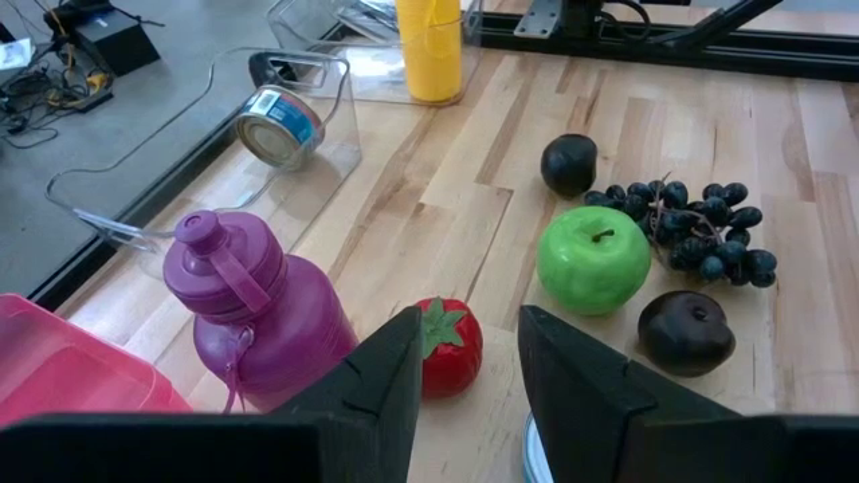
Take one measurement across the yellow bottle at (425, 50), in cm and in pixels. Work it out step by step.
Actual size ≈ 7.0 cm
Endpoints: (403, 50), (461, 50)
Size in pixels = 461 − 403 = 58 px
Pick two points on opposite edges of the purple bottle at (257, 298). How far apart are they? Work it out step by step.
Actual size ≈ 6.5 cm
Endpoints: (193, 329), (319, 269)
Size in pixels = √((319 − 193)² + (329 − 269)²) = 140 px
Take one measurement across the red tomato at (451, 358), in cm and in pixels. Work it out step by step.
Actual size ≈ 6.1 cm
Endpoints: (448, 300), (454, 394)
Size in pixels = √((454 − 448)² + (394 − 300)²) = 94 px
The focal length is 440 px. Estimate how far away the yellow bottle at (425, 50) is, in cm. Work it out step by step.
Distance = focal length × actual size / size in pixels = 440 × 7.0 / 58 = 53.1 cm
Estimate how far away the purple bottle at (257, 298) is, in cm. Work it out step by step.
Distance = focal length × actual size / size in pixels = 440 × 6.5 / 140 = 20.4 cm
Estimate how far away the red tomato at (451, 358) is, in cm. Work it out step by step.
Distance = focal length × actual size / size in pixels = 440 × 6.1 / 94 = 28.6 cm
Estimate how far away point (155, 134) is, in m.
2.229
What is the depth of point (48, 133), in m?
2.343
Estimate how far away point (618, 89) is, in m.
0.538
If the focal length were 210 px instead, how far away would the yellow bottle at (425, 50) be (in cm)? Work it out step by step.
Distance = focal length × actual size / size in pixels = 210 × 7.0 / 58 = 25.3 cm
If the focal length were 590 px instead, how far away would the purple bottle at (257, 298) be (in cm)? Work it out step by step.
Distance = focal length × actual size / size in pixels = 590 × 6.5 / 140 = 27.4 cm
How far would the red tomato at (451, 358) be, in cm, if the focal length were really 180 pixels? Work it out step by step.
Distance = focal length × actual size / size in pixels = 180 × 6.1 / 94 = 11.7 cm
